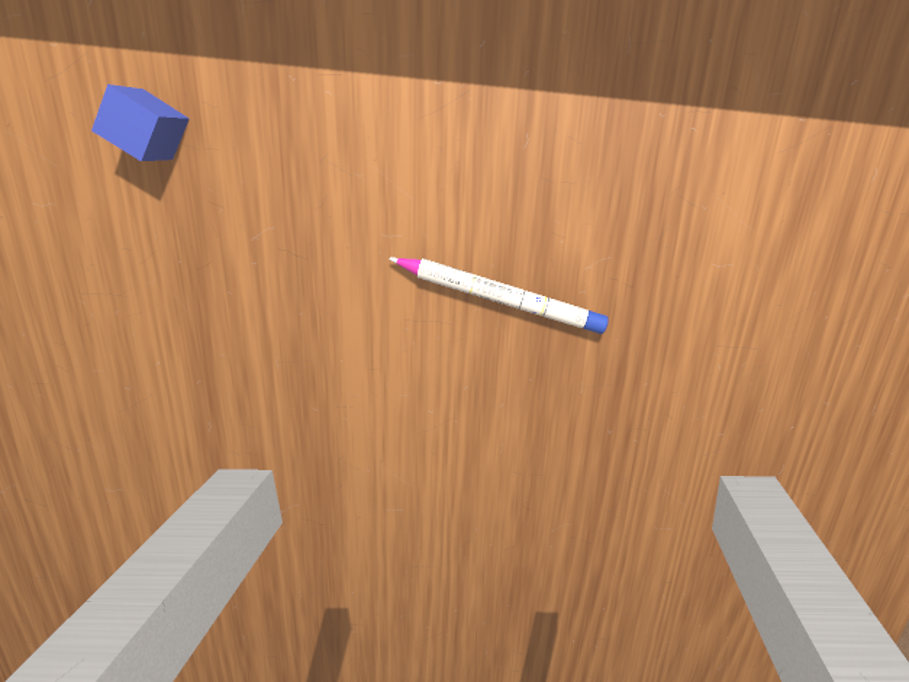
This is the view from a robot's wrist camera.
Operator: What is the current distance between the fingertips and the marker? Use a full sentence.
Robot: From the end effector fingertips to the marker it is 203 millimeters.
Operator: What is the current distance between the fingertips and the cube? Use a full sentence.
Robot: From the end effector fingertips to the cube it is 285 millimeters.
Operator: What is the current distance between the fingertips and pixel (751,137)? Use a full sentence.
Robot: From the end effector fingertips to pixel (751,137) it is 268 millimeters.
